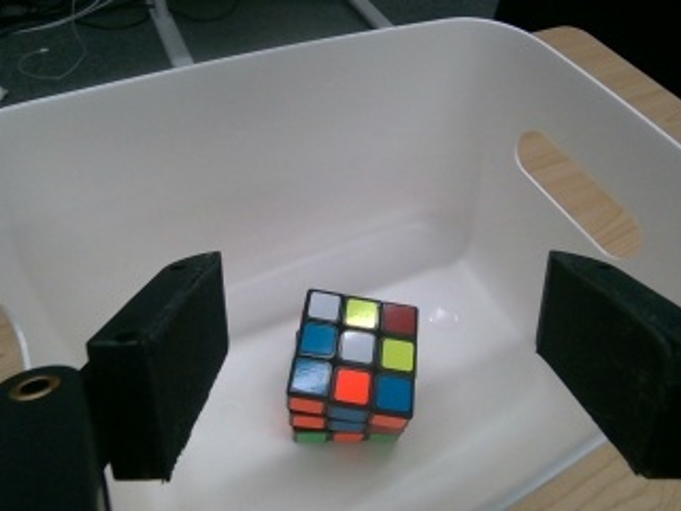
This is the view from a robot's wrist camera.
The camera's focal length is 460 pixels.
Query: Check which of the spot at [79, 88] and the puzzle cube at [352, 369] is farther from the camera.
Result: The spot at [79, 88].
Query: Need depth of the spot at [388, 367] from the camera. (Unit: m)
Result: About 0.210 meters.
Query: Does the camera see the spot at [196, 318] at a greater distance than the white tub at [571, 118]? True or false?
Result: False.
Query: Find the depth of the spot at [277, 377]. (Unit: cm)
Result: About 26.1 centimeters.
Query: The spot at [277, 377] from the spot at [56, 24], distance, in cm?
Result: About 184.1 centimeters.
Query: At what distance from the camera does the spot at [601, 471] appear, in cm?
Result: About 25.3 centimeters.
